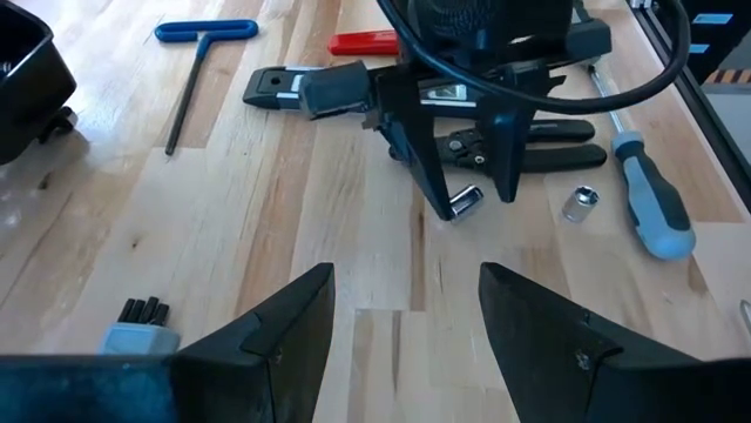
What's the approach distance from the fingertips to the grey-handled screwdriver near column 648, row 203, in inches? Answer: 5.4 in.
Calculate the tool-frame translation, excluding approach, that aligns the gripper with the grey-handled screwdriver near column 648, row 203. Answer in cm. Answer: 16.6 cm to the right, 2.2 cm down.
